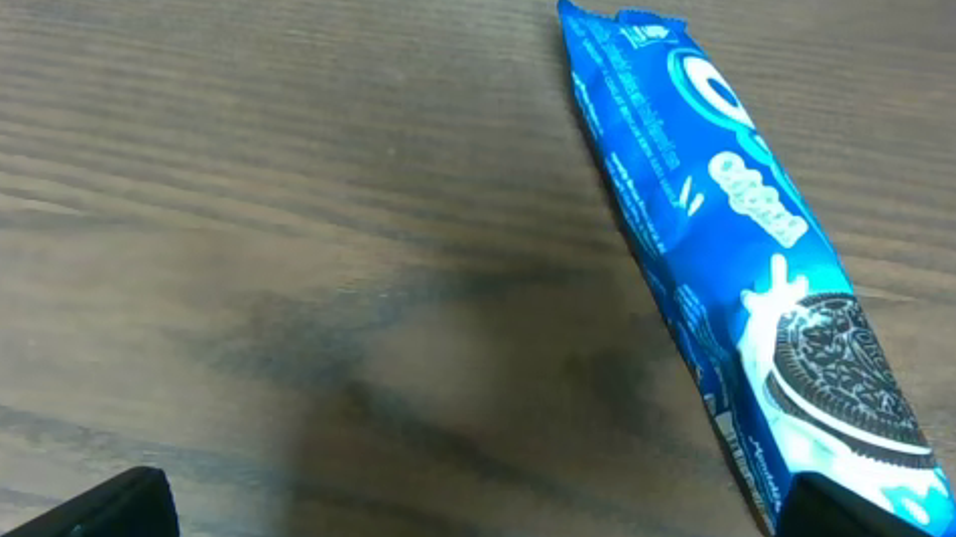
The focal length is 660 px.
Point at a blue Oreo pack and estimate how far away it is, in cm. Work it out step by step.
Location: (755, 295)
Edges: (665, 314), (824, 236)
Size in the image = sqrt((824 - 665)^2 + (314 - 236)^2) = 177 px
Actual size: about 4.8 cm
Depth = focal length * actual size / size in the image = 660 * 4.8 / 177 = 17.9 cm
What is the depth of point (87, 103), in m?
0.224
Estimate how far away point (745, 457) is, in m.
0.178
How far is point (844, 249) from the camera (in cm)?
21.5
